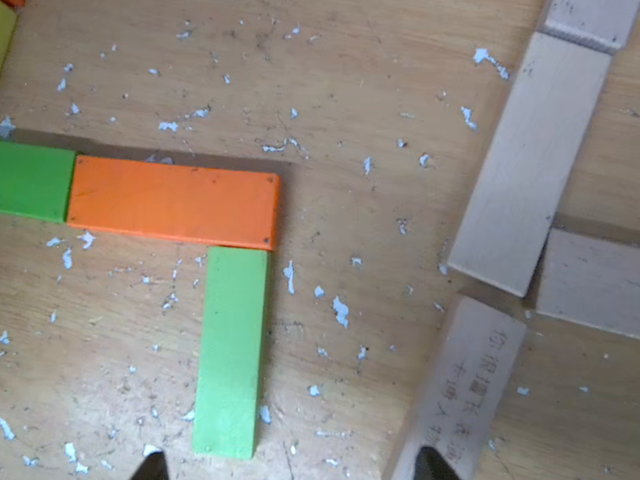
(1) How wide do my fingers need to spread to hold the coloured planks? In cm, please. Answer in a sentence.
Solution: The width of the coloured planks is 2.9 cm.
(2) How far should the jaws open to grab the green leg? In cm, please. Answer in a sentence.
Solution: The width across the green leg works out to 2.5 cm.
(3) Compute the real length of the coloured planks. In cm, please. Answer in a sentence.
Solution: The true length of the coloured planks, not its pixel size, is 9.1 cm.
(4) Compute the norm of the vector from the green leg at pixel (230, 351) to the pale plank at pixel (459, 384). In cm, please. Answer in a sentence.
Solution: The green leg and the pale plank are 8.6 cm apart.
